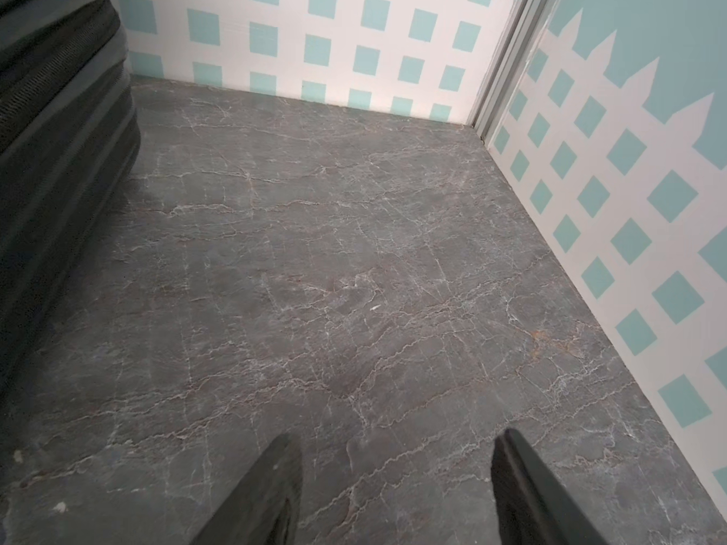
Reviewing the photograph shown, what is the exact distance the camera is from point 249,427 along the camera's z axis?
0.657 ft

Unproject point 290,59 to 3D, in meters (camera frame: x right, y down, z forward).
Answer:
(-0.086, -0.239, 0.439)

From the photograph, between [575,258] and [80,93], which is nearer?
[80,93]

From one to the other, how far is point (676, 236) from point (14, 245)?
0.420 meters

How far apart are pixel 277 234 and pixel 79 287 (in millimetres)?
121

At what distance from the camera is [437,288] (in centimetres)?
29.1

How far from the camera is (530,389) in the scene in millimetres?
248

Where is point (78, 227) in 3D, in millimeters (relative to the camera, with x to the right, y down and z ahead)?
(-155, -23, 215)

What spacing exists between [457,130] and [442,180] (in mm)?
131

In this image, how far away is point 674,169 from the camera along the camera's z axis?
278 mm

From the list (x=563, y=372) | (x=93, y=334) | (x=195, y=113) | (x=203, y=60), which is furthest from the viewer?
(x=203, y=60)

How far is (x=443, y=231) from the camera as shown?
33.9 centimetres

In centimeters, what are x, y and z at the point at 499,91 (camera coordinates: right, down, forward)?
(18.9, -23.3, 47.6)

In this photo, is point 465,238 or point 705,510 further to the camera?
point 465,238

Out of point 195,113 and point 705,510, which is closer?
point 705,510

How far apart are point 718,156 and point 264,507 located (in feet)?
1.177

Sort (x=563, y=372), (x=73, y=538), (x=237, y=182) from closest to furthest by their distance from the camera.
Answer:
(x=73, y=538) → (x=563, y=372) → (x=237, y=182)

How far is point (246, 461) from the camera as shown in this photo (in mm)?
191

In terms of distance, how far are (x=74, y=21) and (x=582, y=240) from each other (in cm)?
42.6

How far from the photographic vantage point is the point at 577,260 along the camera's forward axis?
37.2cm

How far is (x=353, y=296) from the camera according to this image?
26.8 centimetres

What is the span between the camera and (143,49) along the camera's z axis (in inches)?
16.28

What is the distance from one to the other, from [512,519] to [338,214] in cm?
26.9
